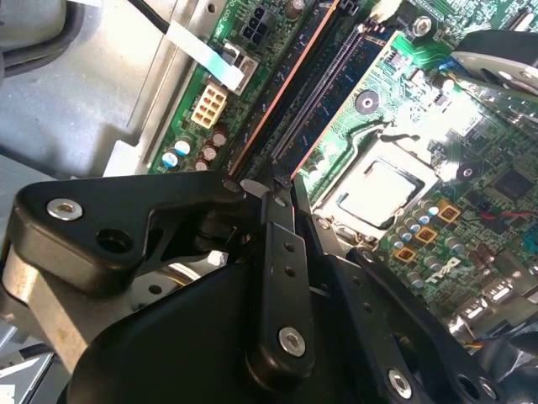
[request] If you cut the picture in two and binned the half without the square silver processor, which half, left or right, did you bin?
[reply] left
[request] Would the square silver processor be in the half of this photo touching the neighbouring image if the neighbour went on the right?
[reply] yes
